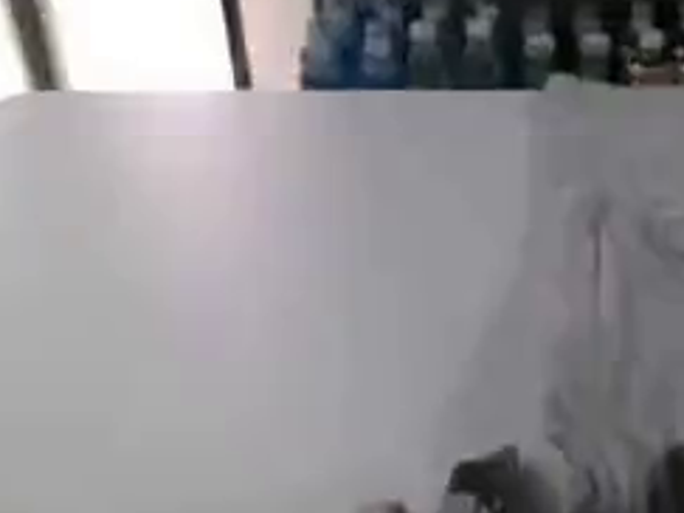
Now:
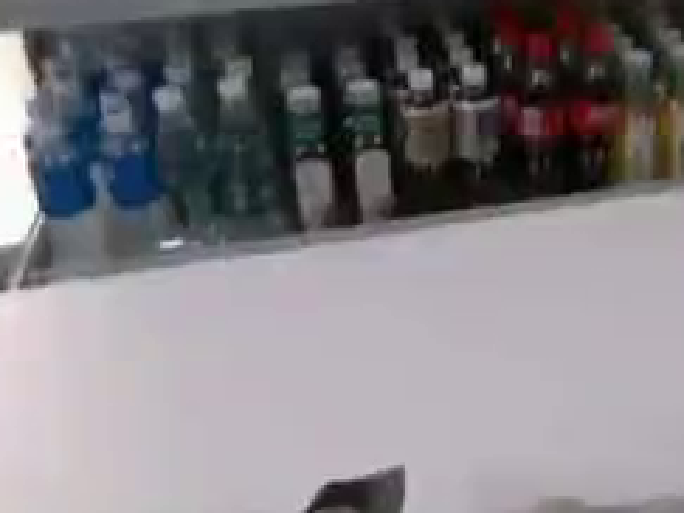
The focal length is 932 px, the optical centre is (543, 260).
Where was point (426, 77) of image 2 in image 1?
[656, 38]
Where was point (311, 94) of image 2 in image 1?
[547, 42]
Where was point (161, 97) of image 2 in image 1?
[416, 29]
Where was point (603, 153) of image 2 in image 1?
out of view
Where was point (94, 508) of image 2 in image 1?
[305, 226]
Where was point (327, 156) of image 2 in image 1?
hidden
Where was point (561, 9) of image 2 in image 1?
out of view
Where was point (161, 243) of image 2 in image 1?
hidden
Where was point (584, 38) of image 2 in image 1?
out of view
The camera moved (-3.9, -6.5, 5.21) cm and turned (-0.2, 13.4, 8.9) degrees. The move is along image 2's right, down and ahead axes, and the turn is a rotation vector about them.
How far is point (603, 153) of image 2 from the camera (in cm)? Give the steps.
Same point in image 1: out of view, so can't triangulate
Depth ≈ 127.0 cm
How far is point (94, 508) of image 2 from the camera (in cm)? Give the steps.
Same point in image 1: (305, 226)
Lens distortion: small
Corrected for the turn = (305, 226) rotated by (0.2, -13.4, -8.9) degrees = (51, 278)
Disparity in y = 278 - 508 = -230 px
Pixels from centre = 278 - 260 = 18 px
Depth = (focal length · move down - pixels from centre · move ahead) / disparity = (932 · (-6.5) - 18 · 5.21) / (-230) = (-6058 - 93.78) / (-230) = -6151.78 / (-230) = 26.7 cm
